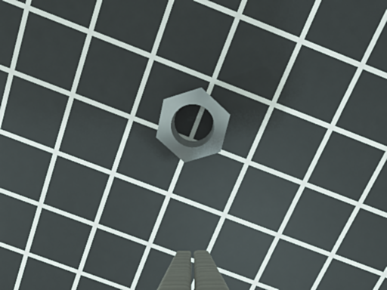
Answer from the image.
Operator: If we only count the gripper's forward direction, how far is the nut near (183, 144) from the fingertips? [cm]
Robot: 3.7 cm
